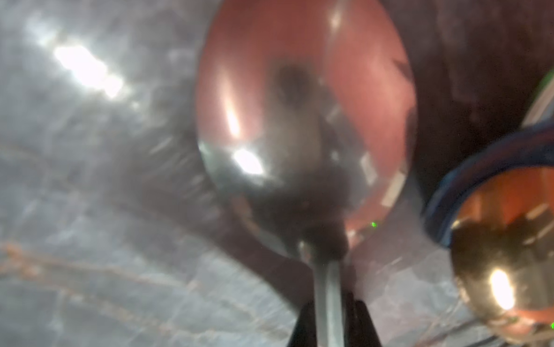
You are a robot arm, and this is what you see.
Camera-to-spot at pixel (185, 148) range, in centimeters?
6.7 cm
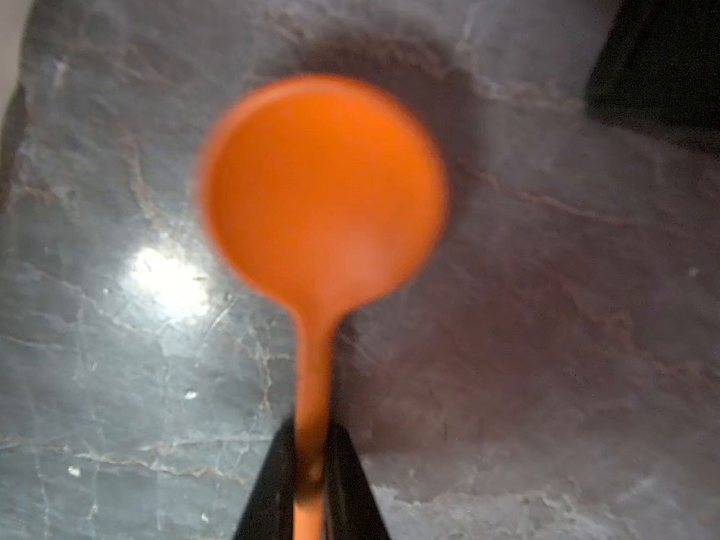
Camera-to-spot at pixel (458, 429) range, in centimeters?
10.2 cm
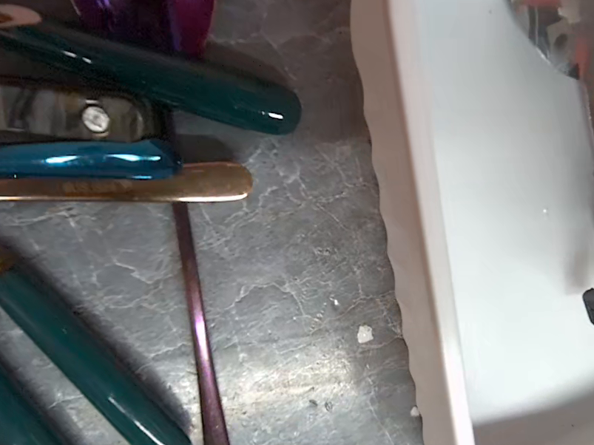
Camera-to-spoon at pixel (586, 94) range, in centimeters?
18.7 cm
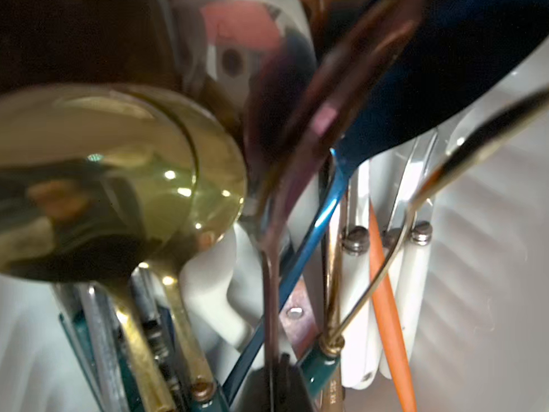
Camera-to-spot at pixel (475, 191) range, in centimeters?
13.3 cm
